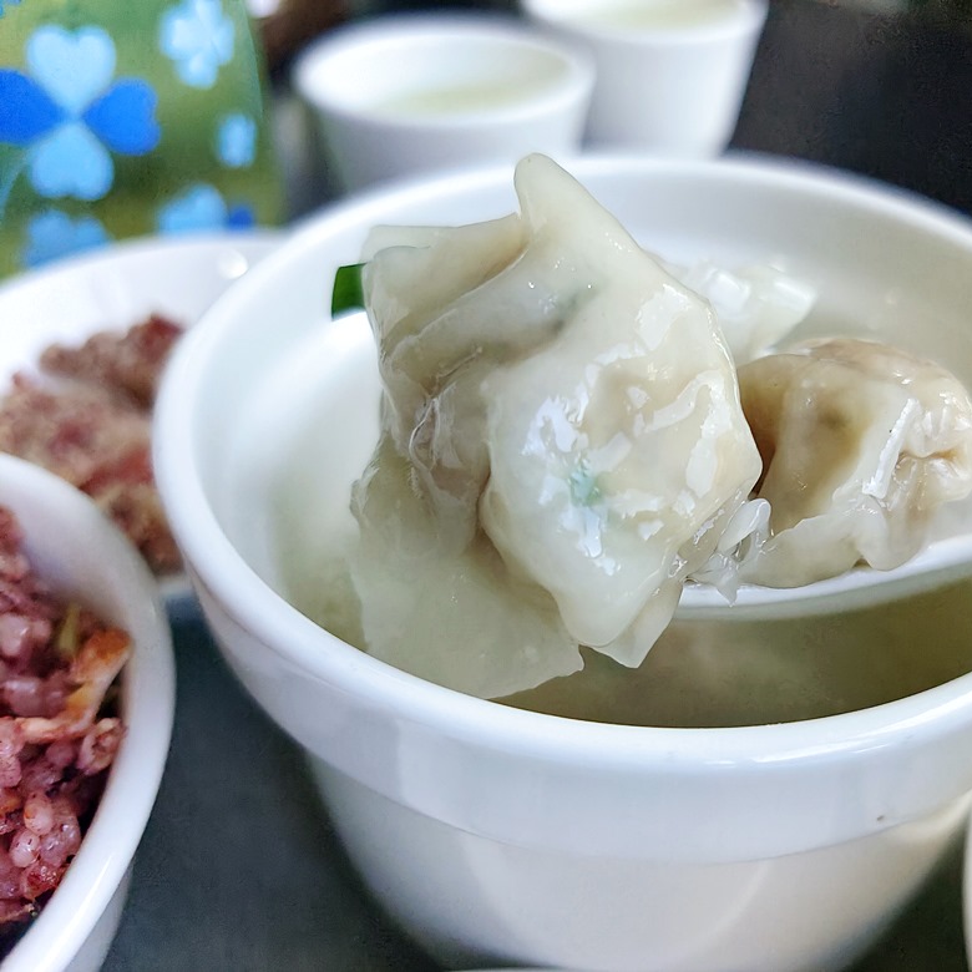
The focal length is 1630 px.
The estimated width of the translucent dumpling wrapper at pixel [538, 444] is 4 centimetres.
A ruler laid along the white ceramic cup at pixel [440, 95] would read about 7 centimetres.
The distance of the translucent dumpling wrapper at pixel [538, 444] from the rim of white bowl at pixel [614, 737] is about 4 centimetres.
